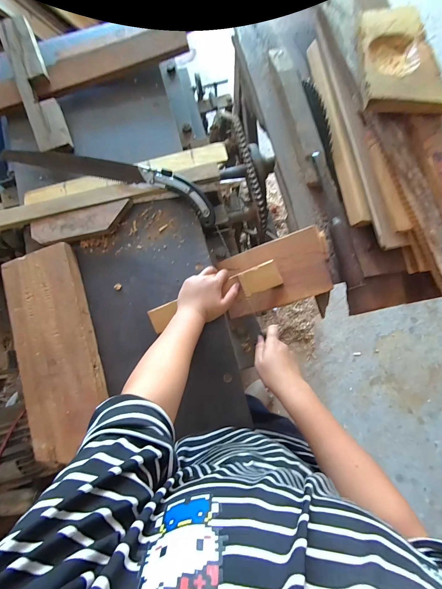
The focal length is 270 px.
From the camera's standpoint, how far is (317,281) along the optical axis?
0.50 m

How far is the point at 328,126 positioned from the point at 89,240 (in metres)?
0.54

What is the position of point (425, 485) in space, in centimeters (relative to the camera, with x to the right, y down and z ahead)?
(94.9, 88.8, 119.7)

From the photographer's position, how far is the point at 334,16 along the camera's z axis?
20.70 inches

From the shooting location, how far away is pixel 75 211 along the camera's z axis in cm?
60.6

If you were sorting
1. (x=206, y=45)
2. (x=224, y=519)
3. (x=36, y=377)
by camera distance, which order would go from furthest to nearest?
(x=206, y=45), (x=36, y=377), (x=224, y=519)

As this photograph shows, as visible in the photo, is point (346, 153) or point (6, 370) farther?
point (6, 370)

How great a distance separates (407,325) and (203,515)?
1.47 meters

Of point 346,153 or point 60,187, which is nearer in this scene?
point 346,153

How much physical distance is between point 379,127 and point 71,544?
2.160 ft

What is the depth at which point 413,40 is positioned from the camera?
472 mm

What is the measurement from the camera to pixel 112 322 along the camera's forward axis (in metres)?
0.56

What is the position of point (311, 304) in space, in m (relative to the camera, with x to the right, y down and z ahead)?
(0.466, 0.056, 1.366)

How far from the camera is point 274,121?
0.57 m

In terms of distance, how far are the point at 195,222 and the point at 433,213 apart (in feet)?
1.42

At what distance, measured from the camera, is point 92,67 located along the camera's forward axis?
2.147 feet

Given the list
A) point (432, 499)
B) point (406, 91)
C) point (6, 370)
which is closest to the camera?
point (406, 91)

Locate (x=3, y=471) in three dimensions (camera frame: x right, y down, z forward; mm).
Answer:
(-592, 483, 699)

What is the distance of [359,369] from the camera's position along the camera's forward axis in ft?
4.27

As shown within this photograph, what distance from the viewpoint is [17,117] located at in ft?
2.19

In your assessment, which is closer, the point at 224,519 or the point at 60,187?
the point at 224,519

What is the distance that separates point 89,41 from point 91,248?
0.51 metres

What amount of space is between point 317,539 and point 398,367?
140.6 centimetres
